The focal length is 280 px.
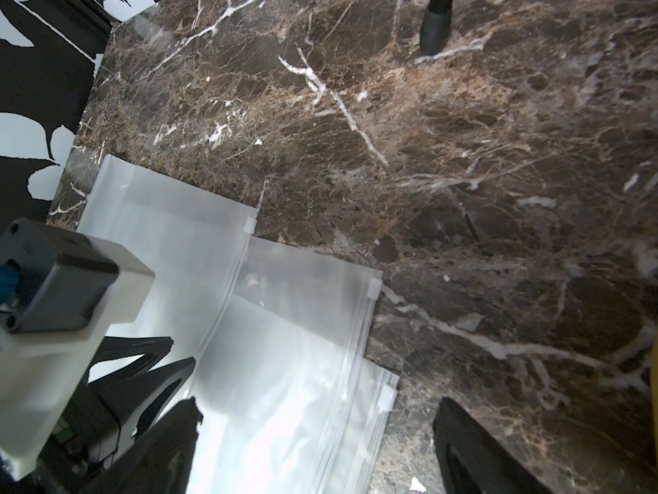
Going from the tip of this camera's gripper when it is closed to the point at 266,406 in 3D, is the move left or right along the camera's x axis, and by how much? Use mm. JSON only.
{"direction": "left", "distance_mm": 38}

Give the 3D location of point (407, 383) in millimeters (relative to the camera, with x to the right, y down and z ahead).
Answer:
(43, 71, 157)

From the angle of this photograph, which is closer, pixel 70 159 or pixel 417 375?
pixel 417 375

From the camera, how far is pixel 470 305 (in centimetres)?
15.3

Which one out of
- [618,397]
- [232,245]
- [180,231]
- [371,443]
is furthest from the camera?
[180,231]

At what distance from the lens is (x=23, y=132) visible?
0.444m

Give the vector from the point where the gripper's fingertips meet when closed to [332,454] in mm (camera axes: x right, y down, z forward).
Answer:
(7, 62, 69)

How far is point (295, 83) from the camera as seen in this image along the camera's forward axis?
25.2 centimetres

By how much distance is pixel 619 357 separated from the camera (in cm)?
12.6

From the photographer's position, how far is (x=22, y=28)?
1.431 ft

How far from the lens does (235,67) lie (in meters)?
0.299

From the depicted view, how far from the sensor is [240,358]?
0.206 meters

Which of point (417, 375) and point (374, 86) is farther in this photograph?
point (374, 86)

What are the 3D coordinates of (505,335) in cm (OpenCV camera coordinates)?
(8.7, 4.1, 14.4)

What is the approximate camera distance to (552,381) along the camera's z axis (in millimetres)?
132

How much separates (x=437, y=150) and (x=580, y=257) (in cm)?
9.0

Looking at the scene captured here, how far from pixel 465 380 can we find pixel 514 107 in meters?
0.145

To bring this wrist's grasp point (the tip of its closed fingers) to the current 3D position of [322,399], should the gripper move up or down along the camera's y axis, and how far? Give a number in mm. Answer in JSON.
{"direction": "down", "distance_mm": 36}

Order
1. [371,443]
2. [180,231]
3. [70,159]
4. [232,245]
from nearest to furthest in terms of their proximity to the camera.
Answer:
1. [371,443]
2. [232,245]
3. [180,231]
4. [70,159]

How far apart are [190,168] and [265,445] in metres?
0.256

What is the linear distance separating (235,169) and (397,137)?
5.95 inches

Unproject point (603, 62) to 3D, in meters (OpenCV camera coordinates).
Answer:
(0.141, -0.088, 0.155)

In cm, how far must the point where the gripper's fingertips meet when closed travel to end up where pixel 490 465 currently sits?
5.2

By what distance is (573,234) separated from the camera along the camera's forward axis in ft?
0.468

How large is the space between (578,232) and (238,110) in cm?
28.2

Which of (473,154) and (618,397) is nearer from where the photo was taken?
(618,397)

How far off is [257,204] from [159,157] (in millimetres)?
183
